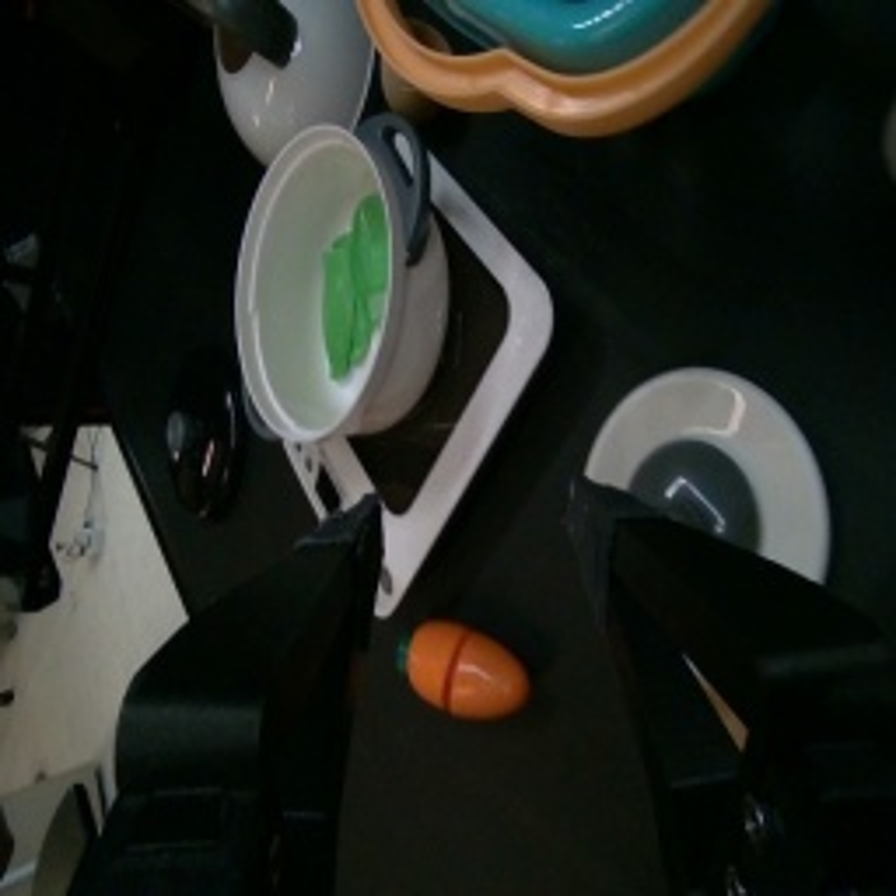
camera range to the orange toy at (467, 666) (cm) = 27
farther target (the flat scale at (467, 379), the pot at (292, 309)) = pot
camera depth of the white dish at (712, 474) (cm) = 23
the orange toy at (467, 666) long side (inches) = 3
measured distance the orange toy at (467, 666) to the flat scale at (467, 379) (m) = 0.11
